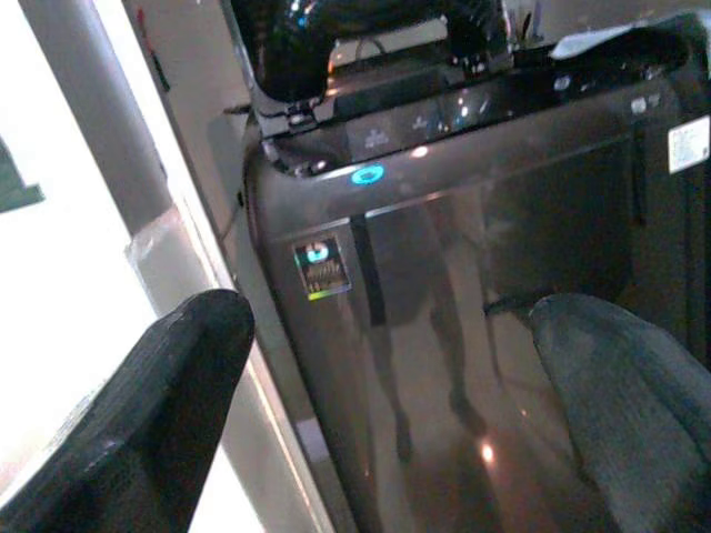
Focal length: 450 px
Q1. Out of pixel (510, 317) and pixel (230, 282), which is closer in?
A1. Pixel (230, 282).

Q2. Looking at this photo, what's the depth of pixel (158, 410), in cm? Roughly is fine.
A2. 6 centimeters.

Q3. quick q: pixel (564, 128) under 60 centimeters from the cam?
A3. Yes.

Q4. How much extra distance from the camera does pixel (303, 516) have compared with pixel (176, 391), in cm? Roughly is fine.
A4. 39 centimeters.

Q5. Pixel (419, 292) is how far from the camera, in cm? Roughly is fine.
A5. 47 centimeters.

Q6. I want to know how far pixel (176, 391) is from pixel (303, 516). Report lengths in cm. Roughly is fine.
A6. 45 centimeters.

